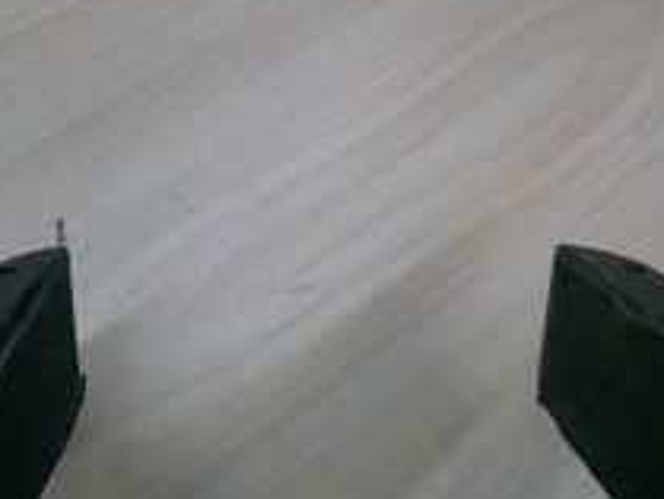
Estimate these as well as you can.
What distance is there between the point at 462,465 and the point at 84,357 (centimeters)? 6.3
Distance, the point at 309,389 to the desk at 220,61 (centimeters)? 6.7
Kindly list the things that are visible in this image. Two dark gripper fingers, a light wood-grain surface
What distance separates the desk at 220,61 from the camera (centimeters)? 13.6
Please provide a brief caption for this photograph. Open gripper above a bare wood-grain surface
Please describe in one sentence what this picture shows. The picture shows a pale surface with a wood-grain pattern, with two dark gripper fingers visible at the lower left and lower right edges.
